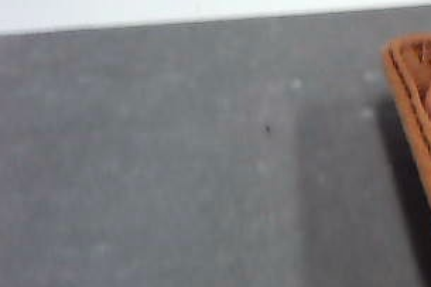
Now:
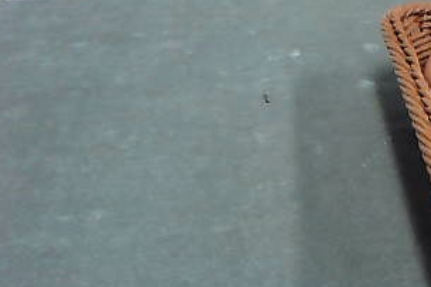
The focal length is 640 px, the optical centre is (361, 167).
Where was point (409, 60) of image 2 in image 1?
[408, 93]
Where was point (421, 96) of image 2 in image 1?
[421, 129]
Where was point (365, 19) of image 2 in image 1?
[365, 48]
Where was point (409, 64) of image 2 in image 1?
[408, 97]
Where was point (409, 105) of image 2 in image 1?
[409, 138]
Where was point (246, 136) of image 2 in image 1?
[249, 167]
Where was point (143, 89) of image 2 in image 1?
[147, 122]
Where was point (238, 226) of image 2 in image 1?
[241, 258]
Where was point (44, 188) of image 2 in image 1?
[49, 222]
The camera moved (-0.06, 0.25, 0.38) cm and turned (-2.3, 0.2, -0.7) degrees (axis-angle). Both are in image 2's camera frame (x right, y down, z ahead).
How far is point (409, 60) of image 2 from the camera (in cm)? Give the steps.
Match in image 1: (408, 93)
Lens distortion: small
With the camera's turn undone = (408, 93) rotated by (2.3, -0.2, 0.7) degrees = (407, 67)
Parallax in y = 67 - 60 = 7 px, too small to triangulate
Depth by eye ≈ 37.3 cm
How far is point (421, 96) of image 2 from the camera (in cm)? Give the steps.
Match in image 1: (421, 129)
Lens distortion: small
With the camera's turn undone = (421, 129) rotated by (2.3, -0.2, 0.7) degrees = (420, 104)
Parallax in y = 104 - 96 = 8 px, too small to triangulate
Depth by eye ≈ 33.6 cm
